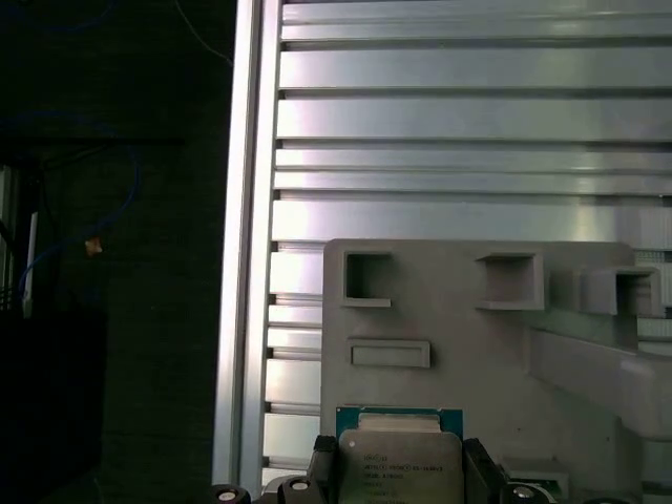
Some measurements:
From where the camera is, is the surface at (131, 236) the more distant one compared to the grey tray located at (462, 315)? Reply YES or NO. YES
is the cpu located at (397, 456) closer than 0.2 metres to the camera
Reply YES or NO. YES
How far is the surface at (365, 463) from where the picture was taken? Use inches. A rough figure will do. 5 inches.
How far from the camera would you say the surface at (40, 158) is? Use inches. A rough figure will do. Approximately 49 inches.
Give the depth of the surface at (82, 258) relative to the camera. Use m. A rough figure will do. It's roughly 1.20 metres from the lens.
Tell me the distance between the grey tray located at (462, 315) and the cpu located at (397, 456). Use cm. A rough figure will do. Roughly 19 centimetres in a straight line.
